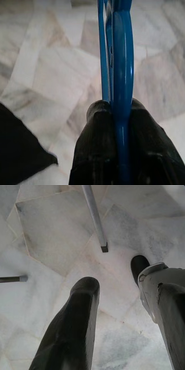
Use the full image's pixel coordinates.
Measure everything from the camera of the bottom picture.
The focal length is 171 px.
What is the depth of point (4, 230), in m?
0.66
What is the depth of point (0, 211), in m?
0.65
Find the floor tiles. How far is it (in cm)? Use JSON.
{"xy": [54, 228], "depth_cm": 64.1}
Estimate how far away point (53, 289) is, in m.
0.67
